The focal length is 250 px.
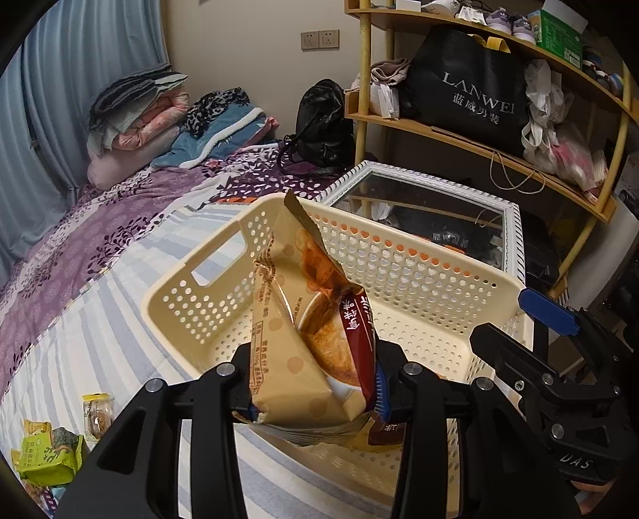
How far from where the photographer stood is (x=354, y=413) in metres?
0.06

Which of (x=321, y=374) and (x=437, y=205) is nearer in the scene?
(x=321, y=374)

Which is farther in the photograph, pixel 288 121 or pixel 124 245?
pixel 288 121

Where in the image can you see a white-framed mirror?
(515, 224)

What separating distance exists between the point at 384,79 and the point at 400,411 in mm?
677

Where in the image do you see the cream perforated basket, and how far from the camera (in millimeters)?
(399,256), 222 millimeters

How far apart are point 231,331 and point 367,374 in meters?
0.22

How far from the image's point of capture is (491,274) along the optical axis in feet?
0.57

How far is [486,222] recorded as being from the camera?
39.9 cm

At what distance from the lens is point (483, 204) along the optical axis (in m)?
0.44

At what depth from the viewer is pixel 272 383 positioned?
63 millimetres

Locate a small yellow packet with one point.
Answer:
(96,415)

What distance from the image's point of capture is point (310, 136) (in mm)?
743

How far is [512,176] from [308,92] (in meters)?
0.75

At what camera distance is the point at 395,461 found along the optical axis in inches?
6.12

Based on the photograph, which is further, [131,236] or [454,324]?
[131,236]

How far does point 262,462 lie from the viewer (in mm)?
161

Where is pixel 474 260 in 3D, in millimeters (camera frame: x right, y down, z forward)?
(136, -1, 181)

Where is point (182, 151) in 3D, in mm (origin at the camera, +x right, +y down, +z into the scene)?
(-654, -537, 979)

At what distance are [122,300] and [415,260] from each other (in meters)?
0.43
